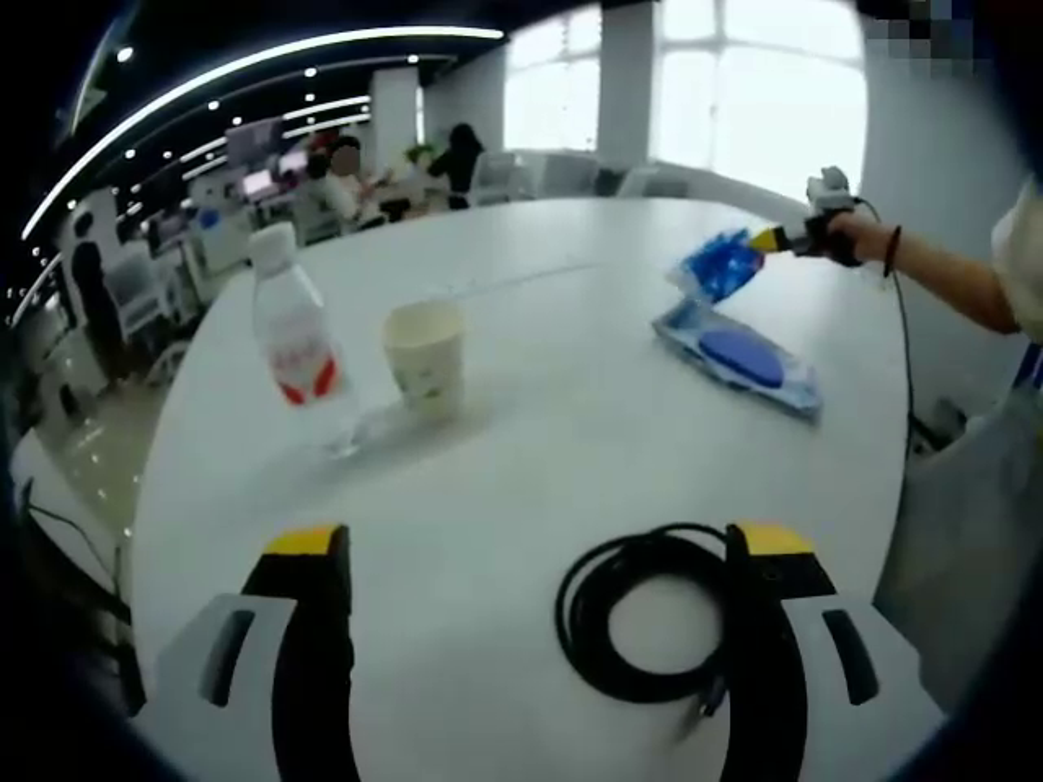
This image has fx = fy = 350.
**Question:** longest dimension the paper cup
Answer in a sentence.
**Answer:** The physical length of the paper cup comes to roughly 3.7 inches.

**Question:** Does the width of the paper cup exceed 3 inches? (Y/N)
**Answer:** N

**Question:** How far away from the viewer does the small blue packet @ (714, 342) sit? Answer in a sentence.
**Answer:** Looking through the camera, the small blue packet @ (714, 342) is about 14.0 inches away.

**Question:** I'm trying to tell which is farther from the camera, the bottle @ (290, 325) or the paper cup. Answer in a sentence.
**Answer:** Between the bottle @ (290, 325) and the paper cup, the more distant from the lens is the paper cup.

